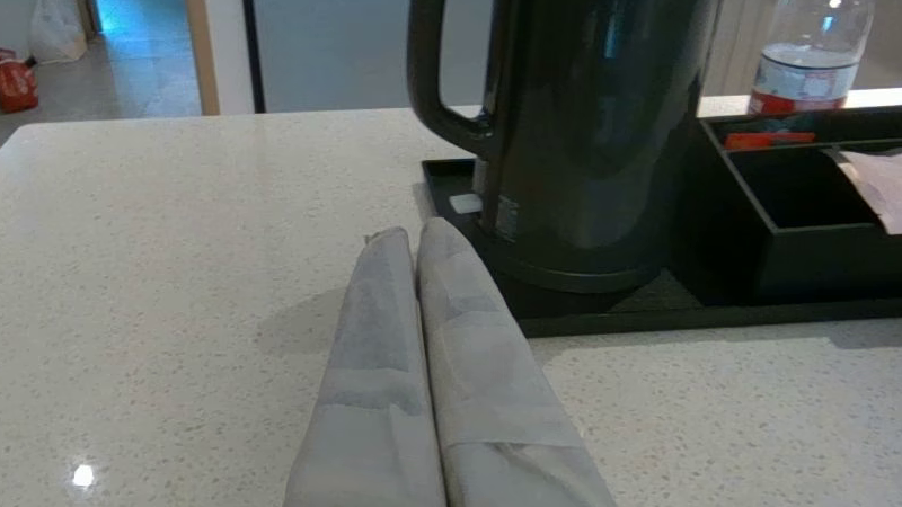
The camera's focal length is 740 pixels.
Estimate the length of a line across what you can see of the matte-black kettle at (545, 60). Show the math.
Physical size ≈ 18.2 cm
Endpoints: (408, 29), (698, 96)
Apparent size = √((698 − 408)² + (96 − 29)²) = 298 px
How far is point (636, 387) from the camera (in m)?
0.433
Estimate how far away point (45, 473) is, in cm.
39.1
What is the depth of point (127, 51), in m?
4.457
